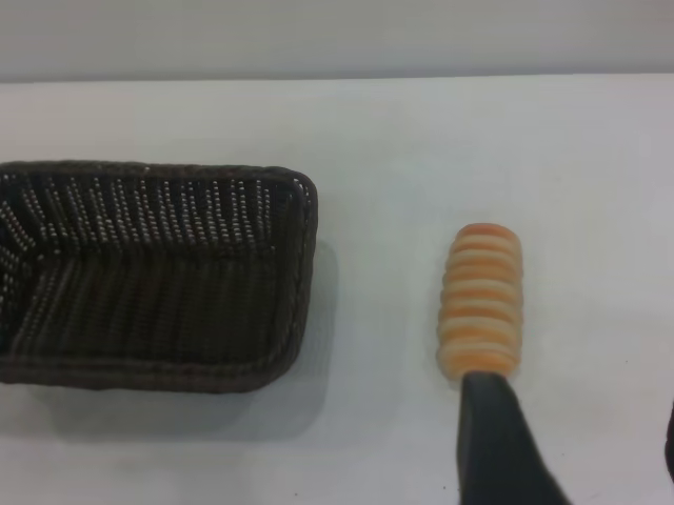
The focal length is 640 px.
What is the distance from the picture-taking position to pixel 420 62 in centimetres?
72.2

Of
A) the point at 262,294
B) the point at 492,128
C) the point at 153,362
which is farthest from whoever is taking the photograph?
the point at 492,128

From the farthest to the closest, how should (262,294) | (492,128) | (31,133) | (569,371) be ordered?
(31,133) > (492,128) > (262,294) > (569,371)

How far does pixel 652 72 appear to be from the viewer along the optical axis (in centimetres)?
70.1

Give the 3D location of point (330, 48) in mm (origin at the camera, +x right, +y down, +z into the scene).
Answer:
(-2, -234, 718)

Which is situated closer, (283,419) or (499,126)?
(283,419)

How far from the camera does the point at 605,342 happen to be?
505 mm

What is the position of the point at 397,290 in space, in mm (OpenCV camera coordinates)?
(57, 29, 560)

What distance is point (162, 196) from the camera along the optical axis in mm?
544

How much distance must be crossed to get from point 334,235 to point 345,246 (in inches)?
0.73

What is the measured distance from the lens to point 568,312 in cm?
52.5

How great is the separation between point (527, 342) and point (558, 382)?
40mm

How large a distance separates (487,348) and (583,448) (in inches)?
3.75

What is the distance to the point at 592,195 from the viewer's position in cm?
59.6

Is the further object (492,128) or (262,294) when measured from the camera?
(492,128)

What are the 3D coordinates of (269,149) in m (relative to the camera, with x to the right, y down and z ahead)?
(-0.068, -0.117, 0.691)

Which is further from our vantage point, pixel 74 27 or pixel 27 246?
pixel 74 27

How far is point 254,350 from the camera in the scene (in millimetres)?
528

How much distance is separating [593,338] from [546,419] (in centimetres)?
8.1

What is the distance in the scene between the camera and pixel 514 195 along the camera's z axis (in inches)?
23.96

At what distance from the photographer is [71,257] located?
59.5cm

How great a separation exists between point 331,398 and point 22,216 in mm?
311

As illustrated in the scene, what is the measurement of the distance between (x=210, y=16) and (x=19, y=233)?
12.17 inches
